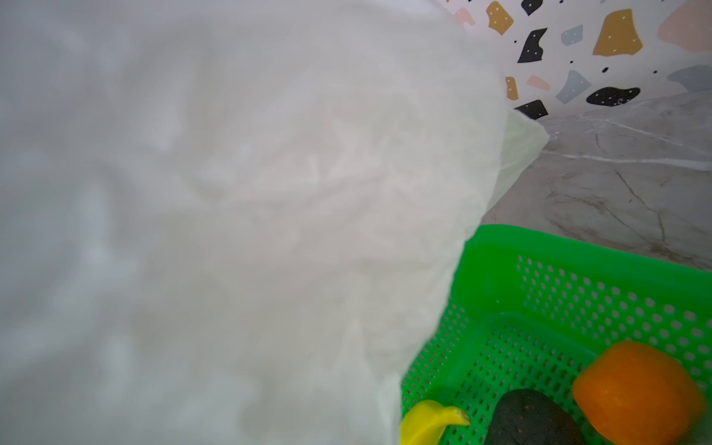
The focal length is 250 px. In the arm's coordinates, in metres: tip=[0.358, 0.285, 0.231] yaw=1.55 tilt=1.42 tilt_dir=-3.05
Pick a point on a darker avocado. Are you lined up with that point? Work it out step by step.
Darker avocado: pixel (531, 415)
Where the gripper would land if it went straight down: below the picture
Gap right in the picture ≈ 0.039 m
Gap up in the picture ≈ 0.017 m
Picture right, in the arm's axes = (cos(yaw), sin(yaw)) = (cos(1.55), sin(1.55)) = (0.021, 1.000)
Picture up, in the arm's axes = (-sin(yaw), cos(yaw)) = (-1.000, 0.021)
Move = gap right × picture right + gap up × picture up = 0.039 × (0.021, 1.000) + 0.017 × (-1.000, 0.021) = (-0.016, 0.039) m
New position = tip + move = (0.358, 0.285) + (-0.016, 0.039) = (0.342, 0.324) m
Length of the move = √((-0.016)² + 0.039²) = 0.042 m
Lined up (within 0.02 m)? 0.042 ≥ 0.02, so no
